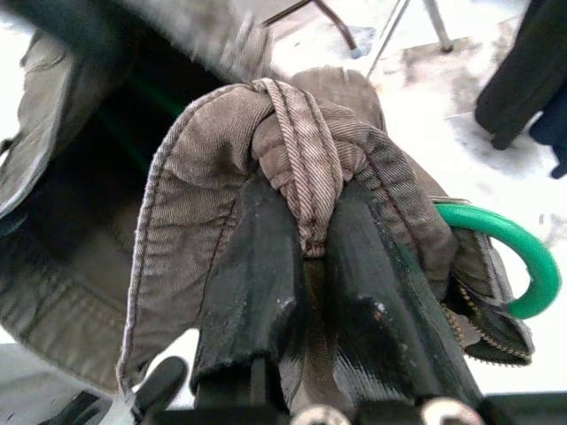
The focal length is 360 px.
[request] At what distance from the camera does pixel x=417, y=52 appear? In centimetres, please. Roughly is fine.
[reply] 107 centimetres.
[request] Is the separation between pixel x=312, y=148 and the camera under 3.7 centimetres?
[reply] No.
[request] How much farther into the scene does pixel x=31, y=398 lie than pixel x=447, y=228? In centimetres, please. Roughly is fine.
[reply] 21 centimetres.
[request] Estimate how far from the lens pixel x=529, y=258 is. In centimetres, please. Roughly is fine.
[reply] 9 centimetres.
[request] What's the range from the camera to pixel x=158, y=250? In centimetres, please. Roughly is fine.
[reply] 10 centimetres.
